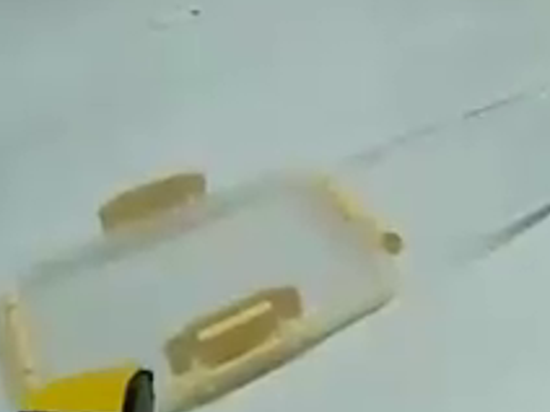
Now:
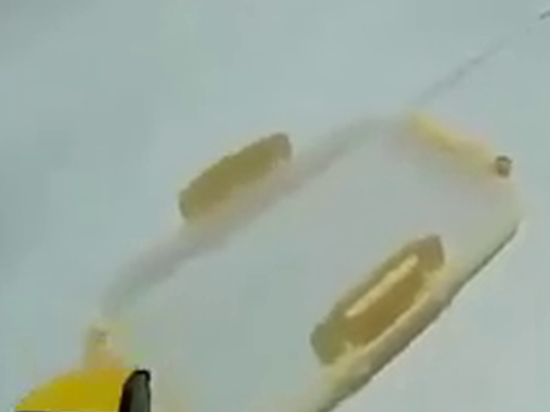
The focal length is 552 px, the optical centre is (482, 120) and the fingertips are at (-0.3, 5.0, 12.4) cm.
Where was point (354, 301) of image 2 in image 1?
[206, 326]
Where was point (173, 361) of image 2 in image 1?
[59, 339]
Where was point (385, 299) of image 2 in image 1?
[236, 331]
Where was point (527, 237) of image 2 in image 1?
[399, 308]
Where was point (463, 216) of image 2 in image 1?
[335, 278]
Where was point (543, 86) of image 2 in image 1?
[461, 174]
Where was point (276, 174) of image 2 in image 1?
[187, 208]
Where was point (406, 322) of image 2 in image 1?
[258, 357]
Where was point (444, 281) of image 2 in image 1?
[301, 331]
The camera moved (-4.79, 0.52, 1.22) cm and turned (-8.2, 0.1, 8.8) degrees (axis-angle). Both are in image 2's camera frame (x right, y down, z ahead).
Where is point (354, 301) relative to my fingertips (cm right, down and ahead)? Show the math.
In image 1: (206, 326)
Lens distortion: too large to triangulate
Estimated depth ≈ 16.6 cm
Right of the camera ≈ -4.1 cm
Down from the camera ≈ 5.8 cm
From the fingertips = (right, down, depth) − fingertips = (-4.1, 5.8, 16.6) − (-0.3, 5.0, 12.4) = (-3.8, 0.8, 4.2) cm
Between the fingers? no
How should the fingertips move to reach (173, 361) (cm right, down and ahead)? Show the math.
In image 1: (59, 339)
Lens distortion: too large to triangulate
Estimated depth ≈ 17.2 cm
Right of the camera ≈ -11.9 cm
Down from the camera ≈ 9.2 cm
From the fingertips = (right, down, depth) − fingertips = (-11.9, 9.2, 17.2) − (-0.3, 5.0, 12.4) = (-11.6, 4.2, 4.8) cm
Between the fingers? no
